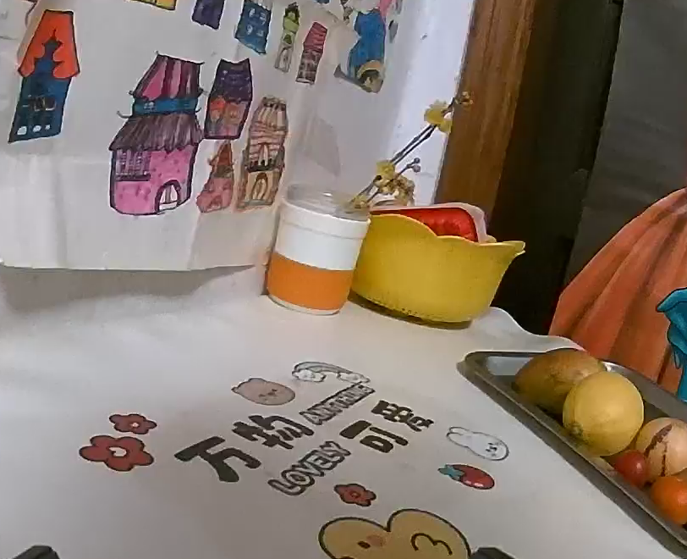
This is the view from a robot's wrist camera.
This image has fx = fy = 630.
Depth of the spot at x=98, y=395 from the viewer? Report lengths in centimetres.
The depth is 29.1cm.

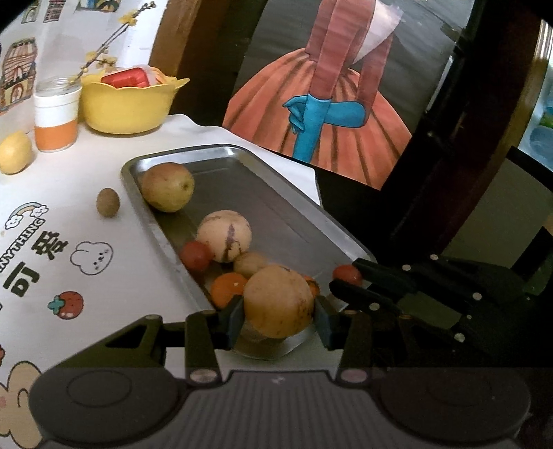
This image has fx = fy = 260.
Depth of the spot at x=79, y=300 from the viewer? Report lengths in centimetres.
The depth is 14.4cm.

